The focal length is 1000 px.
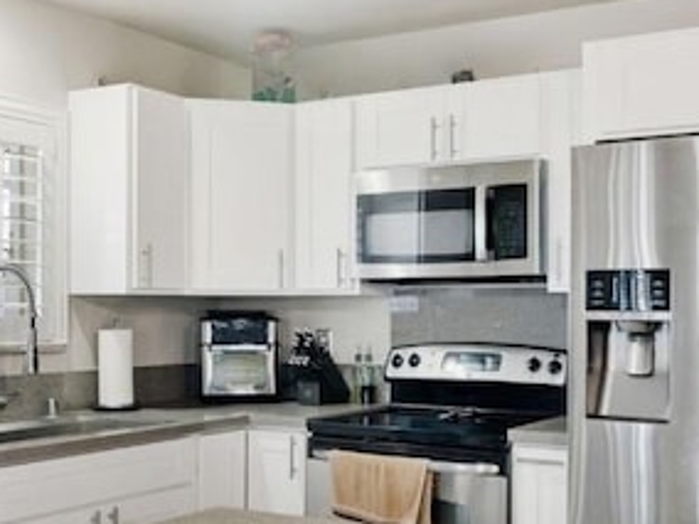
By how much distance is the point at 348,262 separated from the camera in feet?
12.8

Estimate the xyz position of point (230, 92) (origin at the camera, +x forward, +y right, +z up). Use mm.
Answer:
(4691, -551, 784)

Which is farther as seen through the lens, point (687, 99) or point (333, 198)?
point (333, 198)

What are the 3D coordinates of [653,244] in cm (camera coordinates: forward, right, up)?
(280, 86, 5)

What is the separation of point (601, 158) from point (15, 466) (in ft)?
6.32

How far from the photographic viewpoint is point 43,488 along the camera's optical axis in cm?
299

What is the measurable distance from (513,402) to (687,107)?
4.51ft

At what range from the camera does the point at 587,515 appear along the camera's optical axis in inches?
113

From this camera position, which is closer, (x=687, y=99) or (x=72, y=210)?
(x=687, y=99)

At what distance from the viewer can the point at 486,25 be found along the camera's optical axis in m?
4.08

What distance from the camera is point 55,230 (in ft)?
12.5

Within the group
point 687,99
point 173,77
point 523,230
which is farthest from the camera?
point 173,77

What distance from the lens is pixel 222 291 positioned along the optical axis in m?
3.97

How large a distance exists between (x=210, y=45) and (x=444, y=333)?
1633 millimetres

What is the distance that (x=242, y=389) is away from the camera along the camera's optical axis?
13.6ft

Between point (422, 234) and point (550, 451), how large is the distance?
970mm

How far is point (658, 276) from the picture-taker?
9.17 feet

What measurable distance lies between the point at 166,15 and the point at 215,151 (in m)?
0.55

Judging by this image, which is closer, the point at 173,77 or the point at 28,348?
the point at 28,348

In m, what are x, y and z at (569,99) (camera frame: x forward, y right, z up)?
(3.46, 0.76, 0.56)

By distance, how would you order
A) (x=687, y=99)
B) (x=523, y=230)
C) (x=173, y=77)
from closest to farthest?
1. (x=687, y=99)
2. (x=523, y=230)
3. (x=173, y=77)

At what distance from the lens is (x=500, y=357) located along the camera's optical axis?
3806 mm

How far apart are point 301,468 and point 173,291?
0.86m
